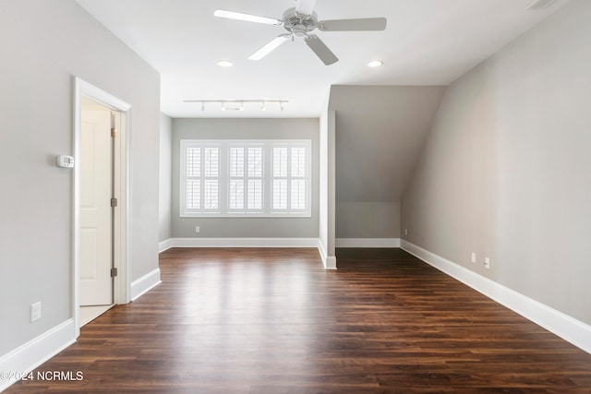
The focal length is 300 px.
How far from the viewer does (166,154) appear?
637cm

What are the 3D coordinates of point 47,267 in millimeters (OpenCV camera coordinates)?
(-1831, 518, 2229)

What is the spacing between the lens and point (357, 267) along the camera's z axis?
499 cm

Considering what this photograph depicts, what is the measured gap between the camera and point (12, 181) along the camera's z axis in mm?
1944

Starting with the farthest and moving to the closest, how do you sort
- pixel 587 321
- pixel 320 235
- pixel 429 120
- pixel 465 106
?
1. pixel 320 235
2. pixel 429 120
3. pixel 465 106
4. pixel 587 321

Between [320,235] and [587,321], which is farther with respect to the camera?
[320,235]

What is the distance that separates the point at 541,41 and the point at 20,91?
167 inches

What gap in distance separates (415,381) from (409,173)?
462 centimetres

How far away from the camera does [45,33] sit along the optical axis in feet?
7.16

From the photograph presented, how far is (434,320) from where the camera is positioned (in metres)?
2.87

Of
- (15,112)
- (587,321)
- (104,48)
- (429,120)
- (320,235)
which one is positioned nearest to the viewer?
(15,112)

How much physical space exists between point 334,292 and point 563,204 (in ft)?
7.85

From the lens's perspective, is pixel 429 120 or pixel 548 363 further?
pixel 429 120

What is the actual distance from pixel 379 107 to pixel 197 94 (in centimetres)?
299

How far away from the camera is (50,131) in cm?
223

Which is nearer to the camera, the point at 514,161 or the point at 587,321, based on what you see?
the point at 587,321

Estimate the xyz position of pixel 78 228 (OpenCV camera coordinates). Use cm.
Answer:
(-180, 26, 250)

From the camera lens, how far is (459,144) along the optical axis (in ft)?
13.9

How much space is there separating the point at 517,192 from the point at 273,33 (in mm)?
2989

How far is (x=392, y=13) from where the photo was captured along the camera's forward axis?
2.68 metres

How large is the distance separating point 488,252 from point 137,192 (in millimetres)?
4201

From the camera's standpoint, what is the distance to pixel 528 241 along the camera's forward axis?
117 inches

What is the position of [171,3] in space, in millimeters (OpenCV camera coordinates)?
(-1033, -1613, 2510)
